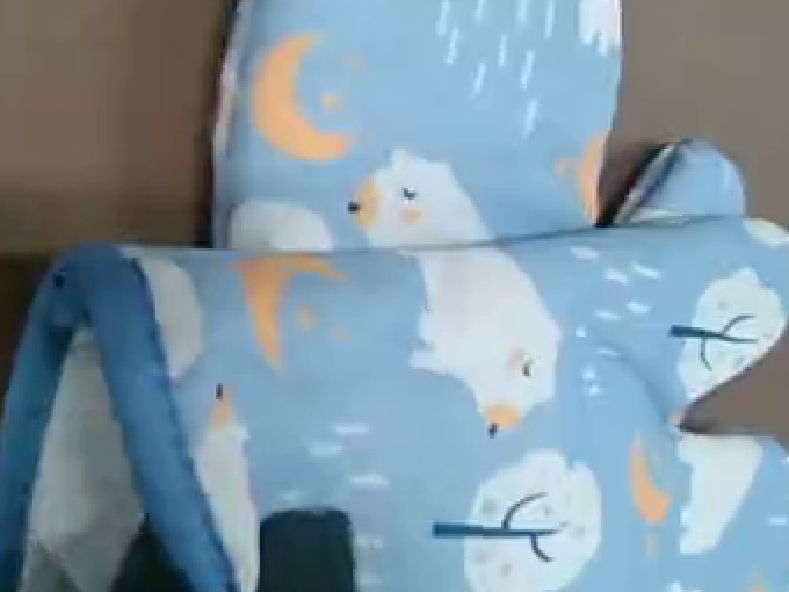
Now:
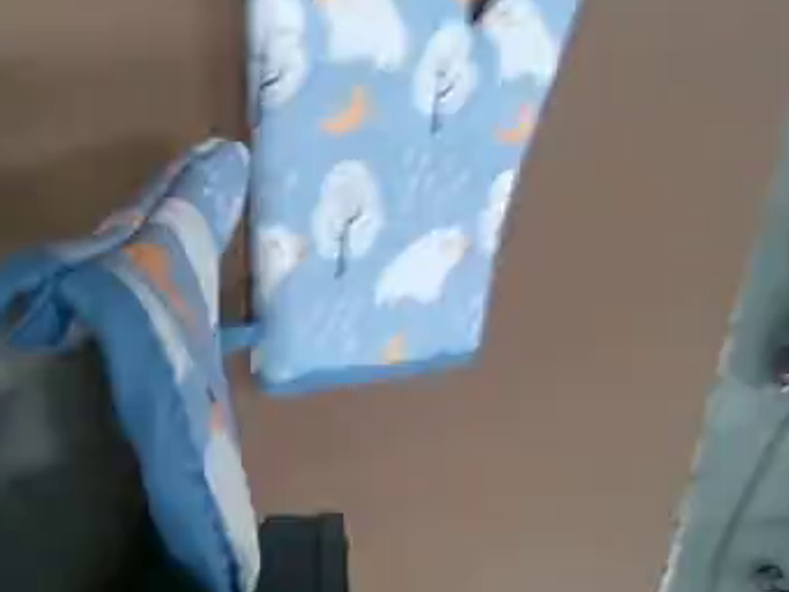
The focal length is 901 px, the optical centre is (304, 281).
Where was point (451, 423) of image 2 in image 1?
out of view
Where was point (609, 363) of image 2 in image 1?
out of view
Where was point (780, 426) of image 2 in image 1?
out of view
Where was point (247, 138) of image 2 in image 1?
hidden
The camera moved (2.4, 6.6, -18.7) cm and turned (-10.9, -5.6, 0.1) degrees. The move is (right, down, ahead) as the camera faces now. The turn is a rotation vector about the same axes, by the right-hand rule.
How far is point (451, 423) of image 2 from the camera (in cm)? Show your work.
Same point in image 1: out of view, so can't triangulate
Estimated depth: about 50.9 cm
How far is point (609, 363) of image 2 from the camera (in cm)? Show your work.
Same point in image 1: out of view, so can't triangulate
Estimated depth: about 54.9 cm
